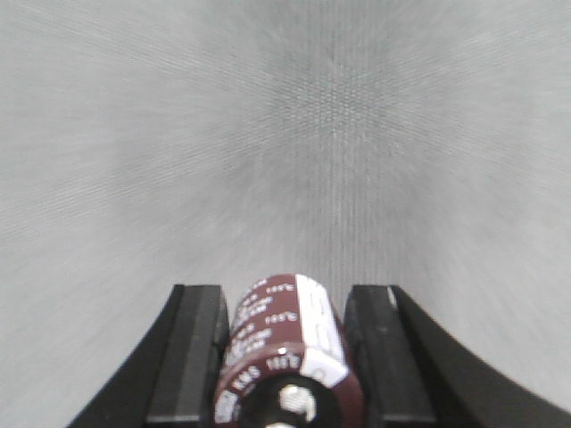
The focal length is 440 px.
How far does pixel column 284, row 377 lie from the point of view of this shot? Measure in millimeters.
81 millimeters
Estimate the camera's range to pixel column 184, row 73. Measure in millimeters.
181 millimeters
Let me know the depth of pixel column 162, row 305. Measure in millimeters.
188 millimeters
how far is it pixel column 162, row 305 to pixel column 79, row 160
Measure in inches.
2.7 inches
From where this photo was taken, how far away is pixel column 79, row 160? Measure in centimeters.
18.3 centimeters
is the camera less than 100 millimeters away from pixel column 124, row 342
nope
